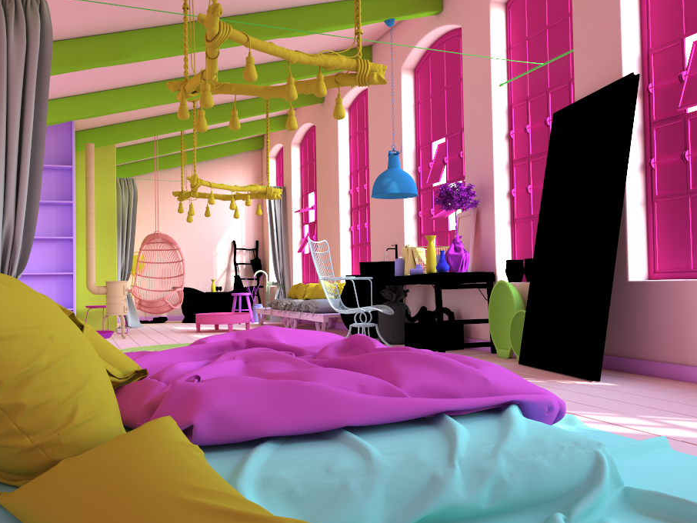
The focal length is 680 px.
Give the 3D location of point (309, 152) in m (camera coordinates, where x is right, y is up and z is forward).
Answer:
(-0.75, 2.09, 13.07)

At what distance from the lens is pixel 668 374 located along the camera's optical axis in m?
4.87

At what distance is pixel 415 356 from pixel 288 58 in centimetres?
319

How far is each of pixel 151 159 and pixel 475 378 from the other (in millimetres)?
13084

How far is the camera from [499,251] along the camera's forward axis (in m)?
6.93

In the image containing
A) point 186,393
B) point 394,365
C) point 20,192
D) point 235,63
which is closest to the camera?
point 186,393

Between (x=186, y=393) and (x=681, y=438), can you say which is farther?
(x=681, y=438)

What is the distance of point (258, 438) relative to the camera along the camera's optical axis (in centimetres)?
204

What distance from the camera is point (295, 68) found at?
9.32 meters

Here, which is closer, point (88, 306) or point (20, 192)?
point (20, 192)

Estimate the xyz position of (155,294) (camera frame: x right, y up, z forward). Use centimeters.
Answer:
(-413, -72, 1457)

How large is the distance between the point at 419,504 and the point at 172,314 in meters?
13.4

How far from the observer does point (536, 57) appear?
6636 mm

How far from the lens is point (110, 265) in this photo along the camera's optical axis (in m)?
11.2

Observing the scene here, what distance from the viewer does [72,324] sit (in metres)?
2.03

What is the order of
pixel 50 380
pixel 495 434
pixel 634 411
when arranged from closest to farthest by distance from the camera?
pixel 50 380
pixel 495 434
pixel 634 411

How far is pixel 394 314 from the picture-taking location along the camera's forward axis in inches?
316

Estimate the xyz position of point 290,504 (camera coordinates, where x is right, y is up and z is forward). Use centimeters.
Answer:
(-15, -64, 178)

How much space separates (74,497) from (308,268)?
11.7 meters

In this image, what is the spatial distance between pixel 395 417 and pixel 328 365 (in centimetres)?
57

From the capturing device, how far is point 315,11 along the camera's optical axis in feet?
23.9

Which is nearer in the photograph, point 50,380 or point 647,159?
point 50,380

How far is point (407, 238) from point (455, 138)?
1.48 m
